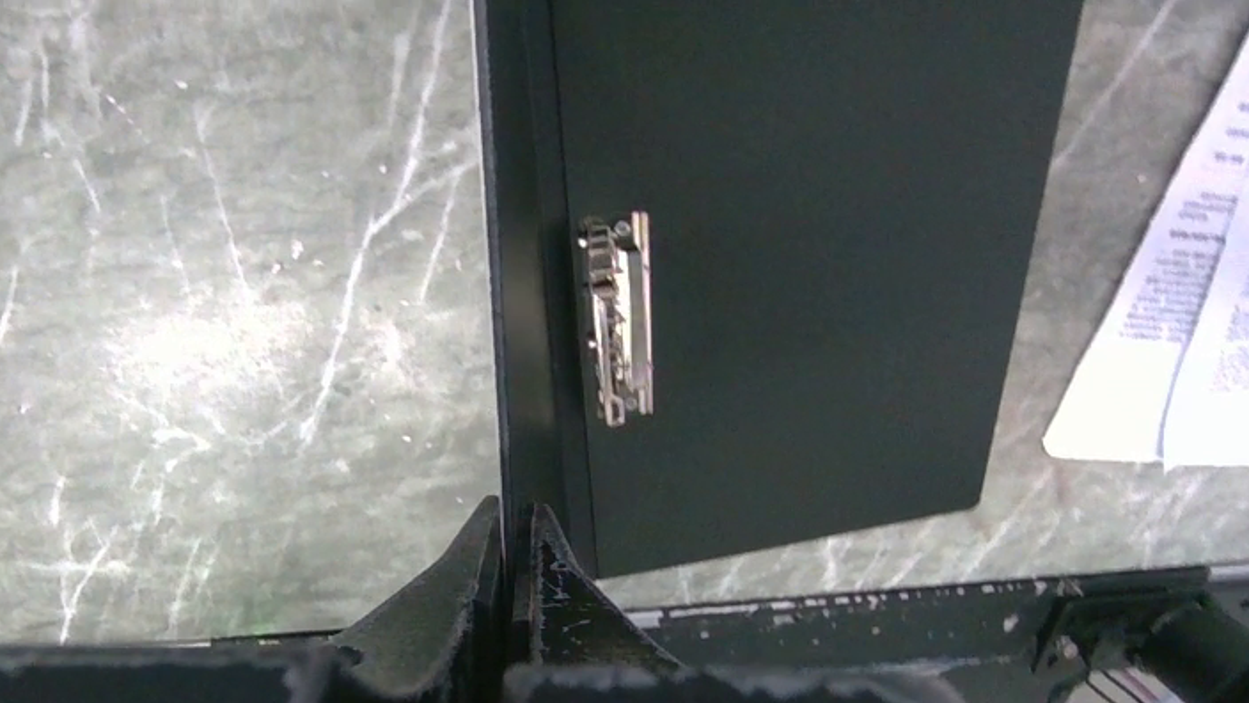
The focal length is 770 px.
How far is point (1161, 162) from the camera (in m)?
0.37
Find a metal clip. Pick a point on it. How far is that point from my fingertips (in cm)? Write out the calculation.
Where the fingertips would meet: at (520, 514), depth: about 14.9 cm
Metal clip: at (612, 240), depth: about 33.5 cm
Forward = object depth - fingertip depth = 33.5 - 14.9 = 18.6 cm
Right of the fingertips: about 3.3 cm
Down from the fingertips: about -9.8 cm
Total distance = sqrt(forward^2 + right^2 + down^2) = sqrt(18.6^2 + 3.3^2 + (-9.8)^2) = 21.3 cm
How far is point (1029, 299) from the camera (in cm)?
39.6
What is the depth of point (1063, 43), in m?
0.34
